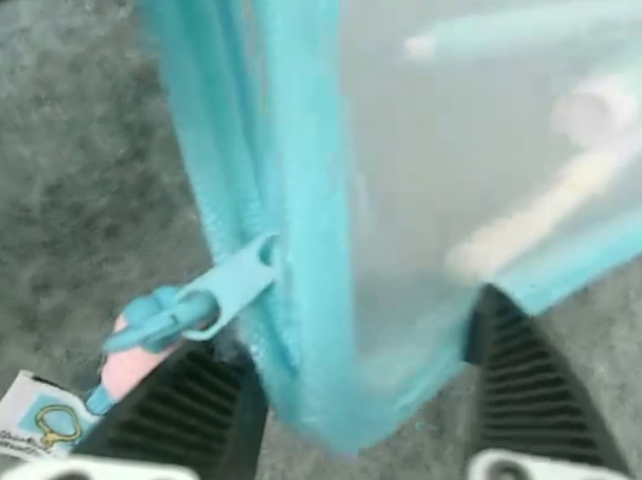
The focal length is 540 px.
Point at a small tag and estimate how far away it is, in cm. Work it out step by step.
Location: (37, 421)
Edge pixels: (17, 456), (63, 390)
Size in pixels = √((63 − 17)² + (456 − 390)²) = 80 px
True size ≈ 2.2 cm
Depth = focal length × true size ÷ size in pixels = 540 × 2.2 ÷ 80 = 14.8 cm
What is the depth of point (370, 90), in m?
0.15
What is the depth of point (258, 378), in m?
0.10
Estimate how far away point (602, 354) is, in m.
0.20
